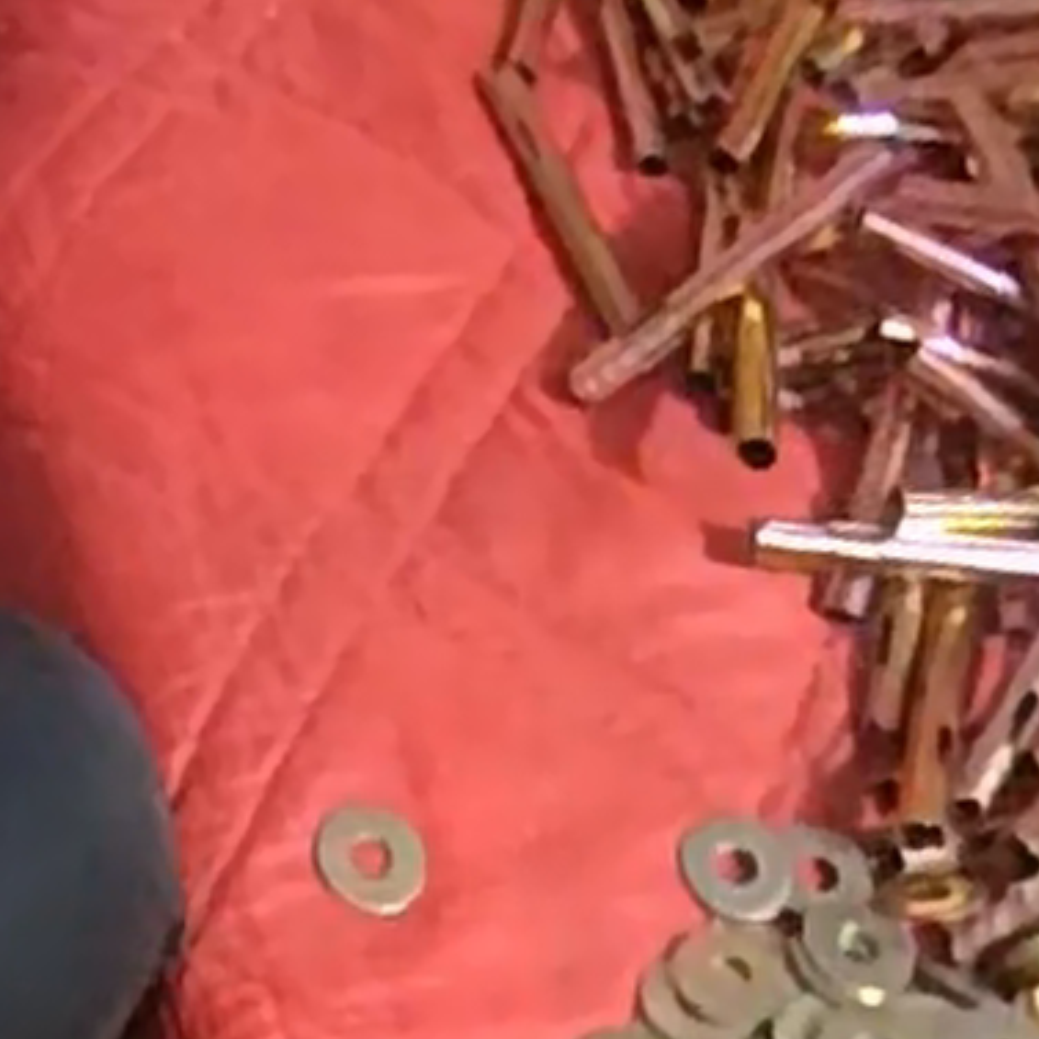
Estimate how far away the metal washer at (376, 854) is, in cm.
42.2
